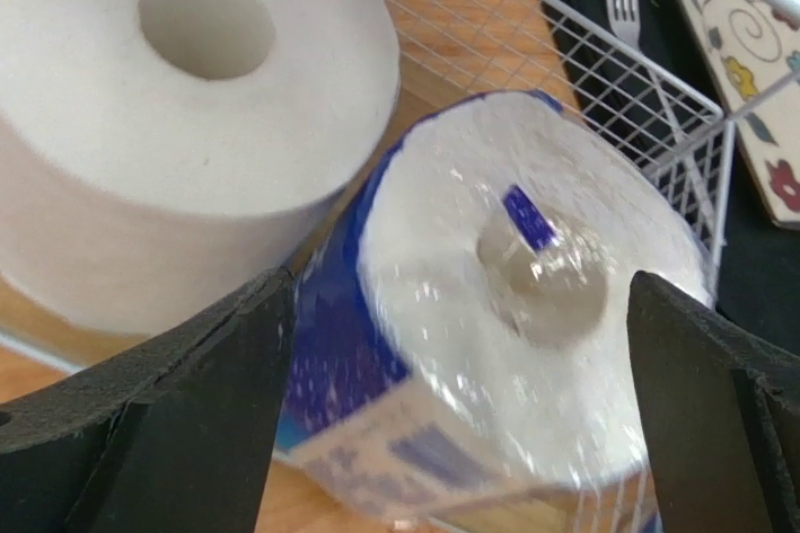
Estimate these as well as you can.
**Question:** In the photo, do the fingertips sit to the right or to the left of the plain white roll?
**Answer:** Right

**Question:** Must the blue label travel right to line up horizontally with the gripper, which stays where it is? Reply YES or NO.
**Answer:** NO

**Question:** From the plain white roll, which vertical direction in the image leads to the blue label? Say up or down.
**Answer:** Down

